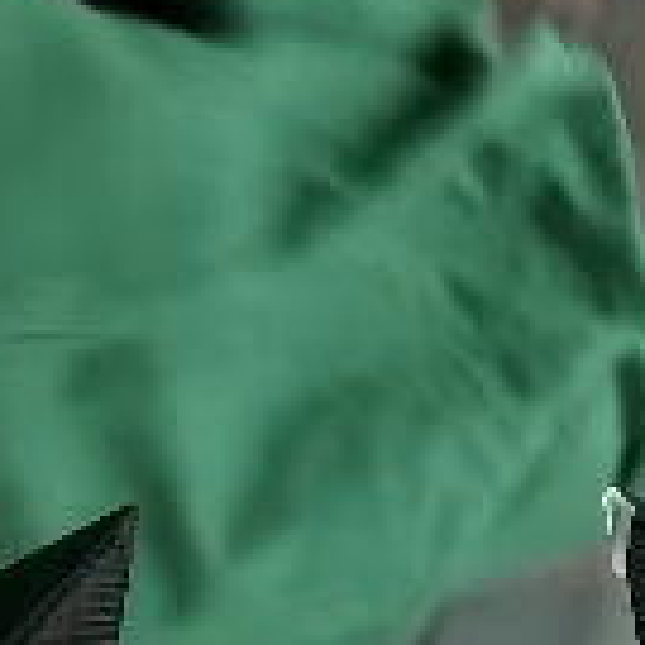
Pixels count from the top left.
[INFO] nearer the camera, pixel 389,580 or pixel 623,312: Pixel 389,580.
[INFO] foreground pick, pixel 375,226 vs pixel 117,136: Pixel 117,136.
[INFO] pixel 413,265 depth (from camera): 42.8 centimetres.
[INFO] 3D distance between pixel 375,226 and pixel 274,580: 13.1 centimetres.
[INFO] pixel 274,580 distance from viewpoint: 40.7 centimetres.
[INFO] distance pixel 155,637 to pixel 413,265: 16.2 centimetres.
